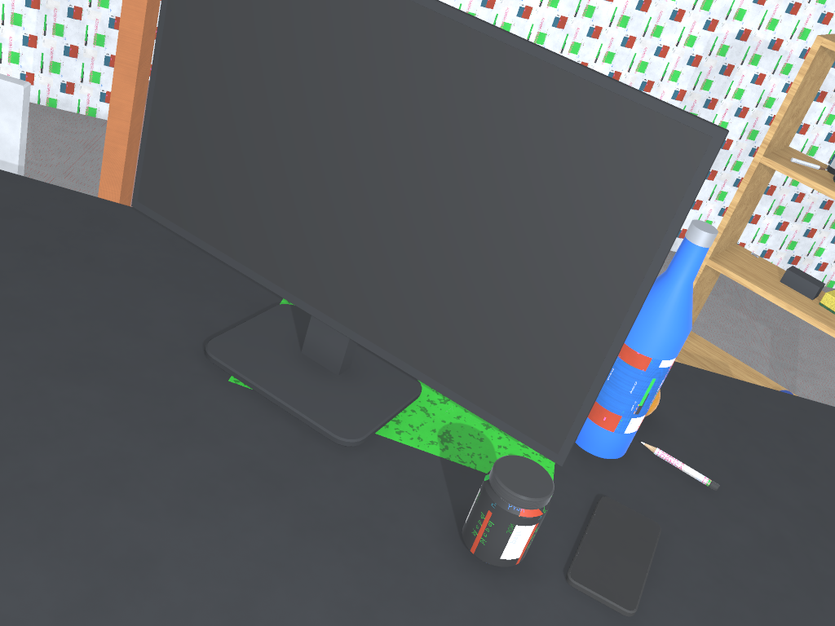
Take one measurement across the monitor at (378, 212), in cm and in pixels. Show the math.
True size ≈ 45.2 cm
Edges: (289, 413), (468, 14)
Size in the image = sqrt((468 - 289)^2 + (413 - 14)^2) = 437 px
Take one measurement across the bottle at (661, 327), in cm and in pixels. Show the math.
True size ≈ 30.4 cm
Edges: (598, 455), (712, 226)
Size in the image = sqrt((712 - 598)^2 + (455 - 226)^2) = 256 px
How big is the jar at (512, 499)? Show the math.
True size ≈ 10.8 cm
Edges: (482, 561), (532, 461)
Size in the image = sqrt((532 - 482)^2 + (561 - 461)^2) = 112 px
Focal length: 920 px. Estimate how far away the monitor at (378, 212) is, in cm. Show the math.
Distance = focal length * true size / size in the image = 920 * 45.2 / 437 = 95.2 cm
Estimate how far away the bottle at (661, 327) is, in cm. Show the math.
Distance = focal length * true size / size in the image = 920 * 30.4 / 256 = 109.2 cm
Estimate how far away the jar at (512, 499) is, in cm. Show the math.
Distance = focal length * true size / size in the image = 920 * 10.8 / 112 = 88.7 cm
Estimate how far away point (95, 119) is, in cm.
367.9
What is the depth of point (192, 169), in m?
1.065
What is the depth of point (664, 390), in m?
1.283
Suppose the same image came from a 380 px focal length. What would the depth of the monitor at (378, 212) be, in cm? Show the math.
Distance = focal length * true size / size in the image = 380 * 45.2 / 437 = 39.3 cm
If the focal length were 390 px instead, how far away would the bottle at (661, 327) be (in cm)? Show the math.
Distance = focal length * true size / size in the image = 390 * 30.4 / 256 = 46.3 cm
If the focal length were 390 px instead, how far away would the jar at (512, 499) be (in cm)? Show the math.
Distance = focal length * true size / size in the image = 390 * 10.8 / 112 = 37.6 cm
